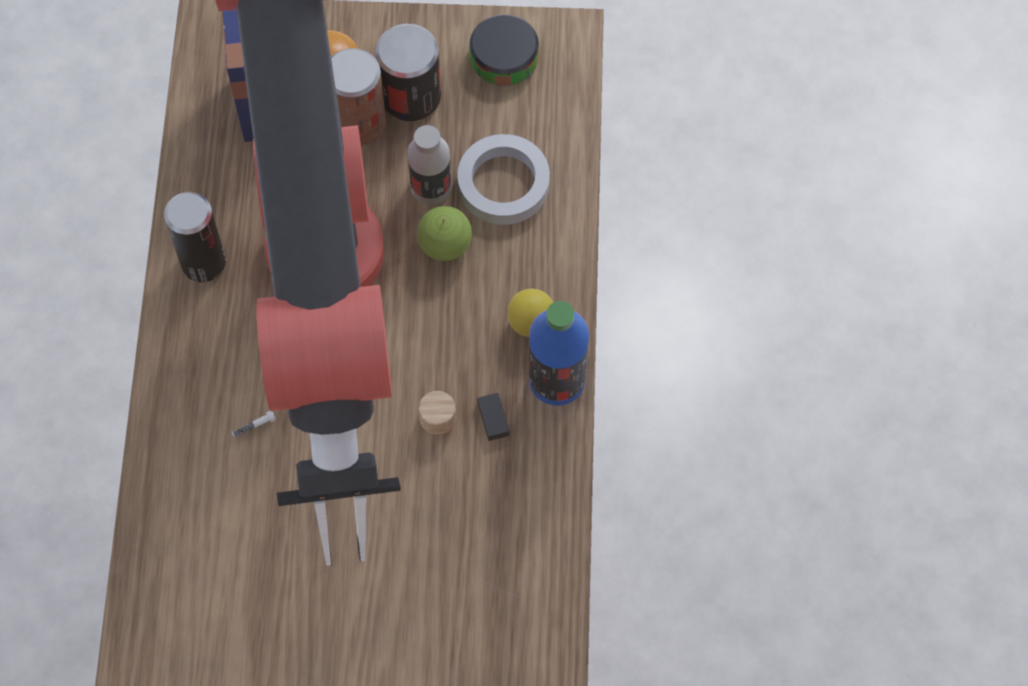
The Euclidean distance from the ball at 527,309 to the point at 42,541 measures three feet.
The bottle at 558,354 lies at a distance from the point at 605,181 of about four feet.
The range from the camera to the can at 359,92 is eight feet.
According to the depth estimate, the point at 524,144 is eight feet from the camera.
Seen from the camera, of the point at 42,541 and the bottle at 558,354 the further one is the point at 42,541.
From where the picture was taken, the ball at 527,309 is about eight feet away.
